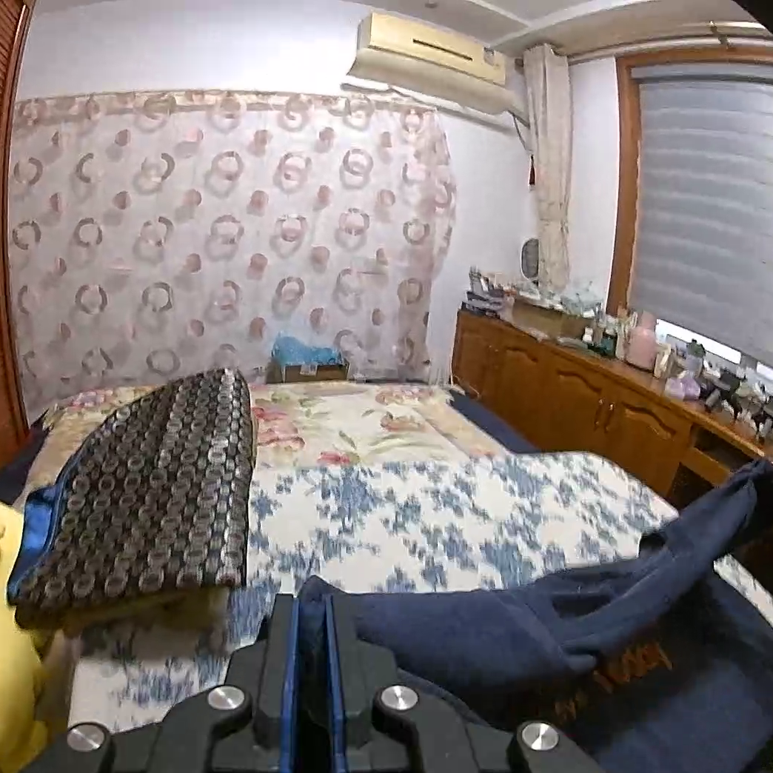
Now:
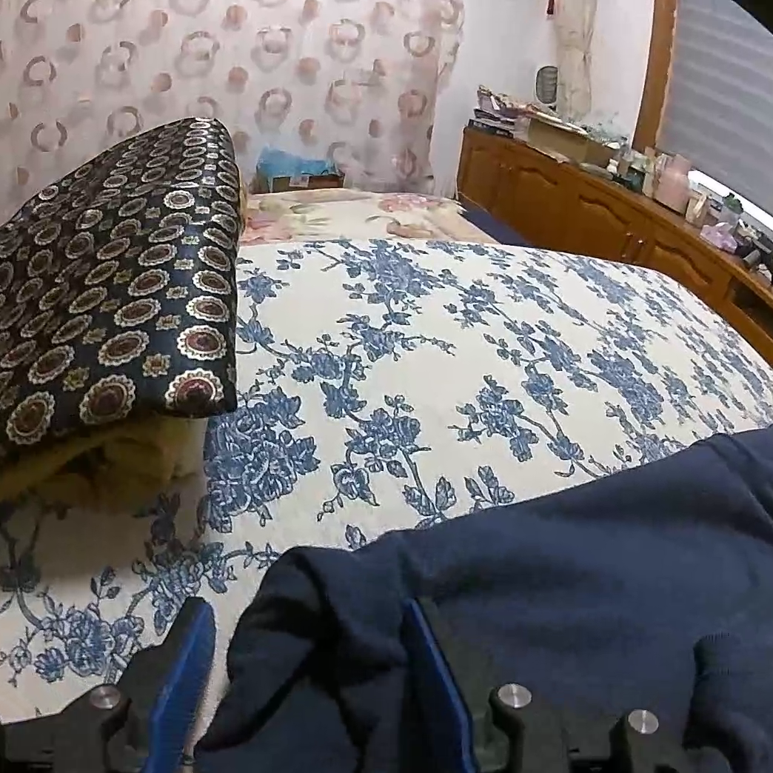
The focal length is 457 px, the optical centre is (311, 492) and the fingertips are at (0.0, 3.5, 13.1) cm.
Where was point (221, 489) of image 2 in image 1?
[235, 625]
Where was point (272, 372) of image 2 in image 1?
[267, 566]
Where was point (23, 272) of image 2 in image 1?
[121, 485]
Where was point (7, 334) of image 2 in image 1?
[121, 528]
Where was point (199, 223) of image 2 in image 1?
[228, 477]
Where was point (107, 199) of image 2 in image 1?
[172, 444]
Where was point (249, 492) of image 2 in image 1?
[250, 628]
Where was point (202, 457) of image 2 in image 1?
[226, 609]
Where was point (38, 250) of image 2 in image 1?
[131, 473]
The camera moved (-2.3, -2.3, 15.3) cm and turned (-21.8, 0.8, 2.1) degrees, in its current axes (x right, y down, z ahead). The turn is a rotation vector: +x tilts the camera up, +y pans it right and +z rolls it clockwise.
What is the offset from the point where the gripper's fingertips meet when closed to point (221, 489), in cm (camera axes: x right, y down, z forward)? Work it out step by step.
In image 1: (235, 625)
Lens distortion: too large to triangulate
Depth by eye ≈ 15.9 cm
Right of the camera = (x − centre x) × depth ÷ focal length = (221 − 311) × 15.9 ÷ 457 = -3.1 cm
Down from the camera = (y − centre y) × depth ÷ focal length = (489 − 492) × 15.9 ÷ 457 = -0.1 cm
Offset = (right, down, depth) − fingertips = (-3.1, -0.1, 15.9) − (0.0, 3.5, 13.1) = (-3.1, -3.6, 2.8) cm
Between the fingers? no
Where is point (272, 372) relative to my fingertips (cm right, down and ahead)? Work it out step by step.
In image 1: (267, 566)
Lens distortion: too large to triangulate
Depth by eye ≈ 20.2 cm
Right of the camera = (x − centre x) × depth ÷ focal length = (272 − 311) × 20.2 ÷ 457 = -1.7 cm
Down from the camera = (y − centre y) × depth ÷ focal length = (372 − 492) × 20.2 ÷ 457 = -5.3 cm
Offset = (right, down, depth) − fingertips = (-1.7, -5.3, 20.2) − (0.0, 3.5, 13.1) = (-1.7, -8.8, 7.1) cm
Between the fingers? no
